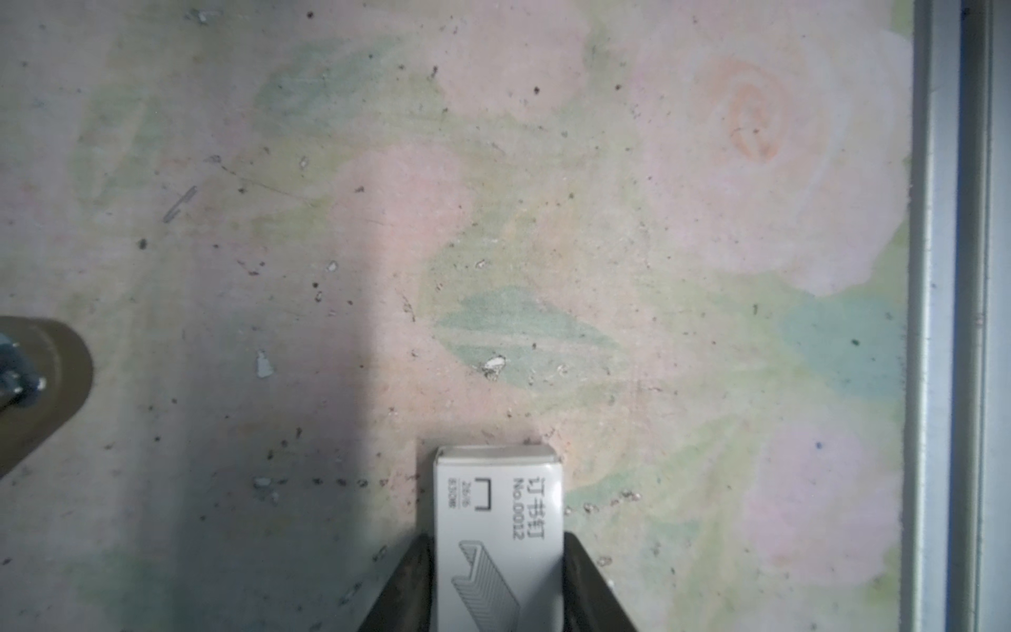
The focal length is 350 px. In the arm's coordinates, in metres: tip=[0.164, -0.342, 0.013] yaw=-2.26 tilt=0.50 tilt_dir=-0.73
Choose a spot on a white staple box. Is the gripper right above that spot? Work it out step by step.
White staple box: pixel (499, 493)
Where the gripper would land: (488, 550)
Error right in the picture ≈ 0.003 m
Error up in the picture ≈ 0.019 m
Picture right, in the arm's axes = (cos(yaw), sin(yaw)) = (cos(-2.26), sin(-2.26)) = (-0.636, -0.772)
Picture up, in the arm's axes = (-sin(yaw), cos(yaw)) = (0.772, -0.636)
Move = error right · picture right + error up · picture up = 0.003 · (-0.636, -0.772) + 0.019 · (0.772, -0.636) = (0.013, -0.014) m
New position = tip + move = (0.164, -0.342) + (0.013, -0.014) = (0.177, -0.356) m
Distance to move = √(0.013² + (-0.014)²) = 0.019 m
Lined up (within 0.02 m)? 0.019 < 0.02, so yes
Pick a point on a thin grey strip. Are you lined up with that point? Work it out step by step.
Thin grey strip: pixel (182, 200)
Where the gripper would land: (488, 550)
Error right in the picture ≈ -0.082 m
Error up in the picture ≈ 0.088 m
Picture right, in the arm's axes = (cos(yaw), sin(yaw)) = (cos(-2.26), sin(-2.26)) = (-0.636, -0.772)
Picture up, in the arm's axes = (-sin(yaw), cos(yaw)) = (0.772, -0.636)
Move = error right · picture right + error up · picture up = -0.082 · (-0.636, -0.772) + 0.088 · (0.772, -0.636) = (0.120, 0.007) m
New position = tip + move = (0.164, -0.342) + (0.120, 0.007) = (0.284, -0.335) m
Distance to move = √(0.120² + 0.007²) = 0.120 m
Lined up (within 0.02 m)? 0.120 ≥ 0.02, so no
